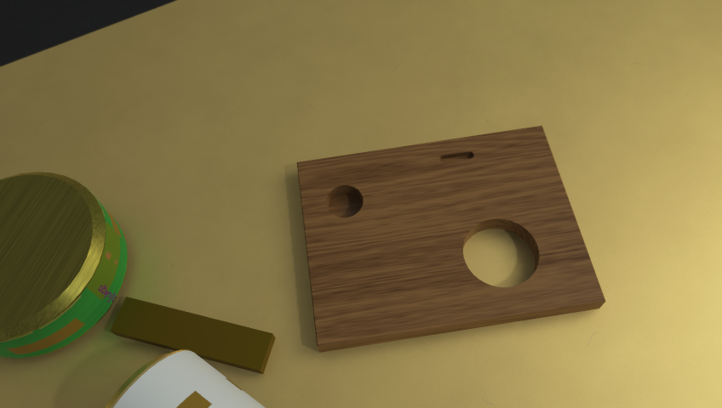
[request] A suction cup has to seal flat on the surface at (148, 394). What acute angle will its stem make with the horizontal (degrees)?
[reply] 79
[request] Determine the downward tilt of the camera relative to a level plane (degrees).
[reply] 61
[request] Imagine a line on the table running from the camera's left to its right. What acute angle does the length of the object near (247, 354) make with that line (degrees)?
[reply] 15
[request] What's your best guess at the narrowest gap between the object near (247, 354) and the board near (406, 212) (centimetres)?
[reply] 2.0
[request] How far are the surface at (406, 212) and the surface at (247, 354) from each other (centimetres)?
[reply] 10.1
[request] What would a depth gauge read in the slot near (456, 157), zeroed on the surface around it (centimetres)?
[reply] 0.3
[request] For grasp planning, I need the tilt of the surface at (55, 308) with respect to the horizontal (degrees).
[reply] 45
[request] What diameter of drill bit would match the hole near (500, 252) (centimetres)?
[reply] 3.5
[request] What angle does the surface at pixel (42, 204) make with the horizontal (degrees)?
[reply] 0
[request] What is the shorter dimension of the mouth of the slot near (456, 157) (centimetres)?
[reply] 0.4
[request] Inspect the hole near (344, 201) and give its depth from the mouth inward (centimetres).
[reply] 0.9
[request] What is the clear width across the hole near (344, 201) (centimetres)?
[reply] 1.9
